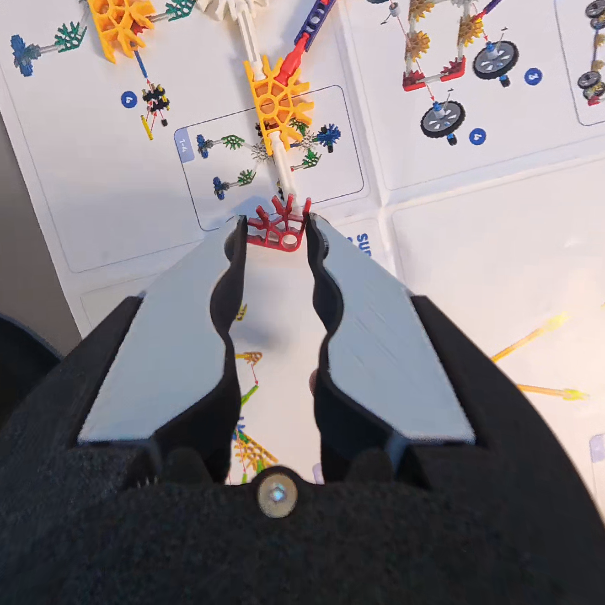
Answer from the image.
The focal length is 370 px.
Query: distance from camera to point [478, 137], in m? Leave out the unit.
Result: 0.151
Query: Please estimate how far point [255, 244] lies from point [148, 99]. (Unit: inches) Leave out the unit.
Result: 3.0
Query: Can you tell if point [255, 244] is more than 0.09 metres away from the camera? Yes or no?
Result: yes
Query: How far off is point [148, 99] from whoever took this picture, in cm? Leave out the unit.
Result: 14.1
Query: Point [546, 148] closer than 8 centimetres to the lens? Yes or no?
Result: no
